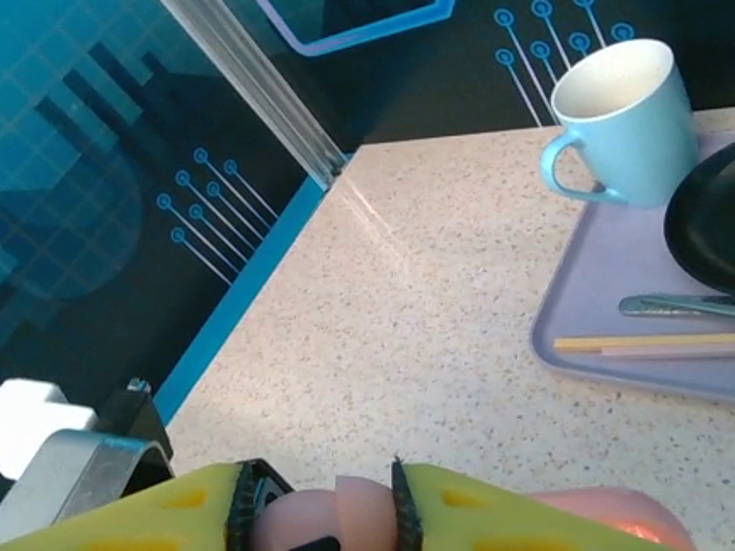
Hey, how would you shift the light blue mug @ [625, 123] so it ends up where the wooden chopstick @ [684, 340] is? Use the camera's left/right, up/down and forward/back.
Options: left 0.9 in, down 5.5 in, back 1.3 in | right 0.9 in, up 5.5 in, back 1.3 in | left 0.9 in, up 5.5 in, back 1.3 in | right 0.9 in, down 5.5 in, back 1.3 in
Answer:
right 0.9 in, down 5.5 in, back 1.3 in
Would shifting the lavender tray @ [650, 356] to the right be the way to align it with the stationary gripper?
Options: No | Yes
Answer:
No
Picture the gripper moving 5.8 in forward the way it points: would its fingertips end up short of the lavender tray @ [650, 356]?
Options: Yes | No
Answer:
Yes
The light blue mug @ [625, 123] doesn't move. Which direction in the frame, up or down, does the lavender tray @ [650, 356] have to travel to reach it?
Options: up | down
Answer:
up
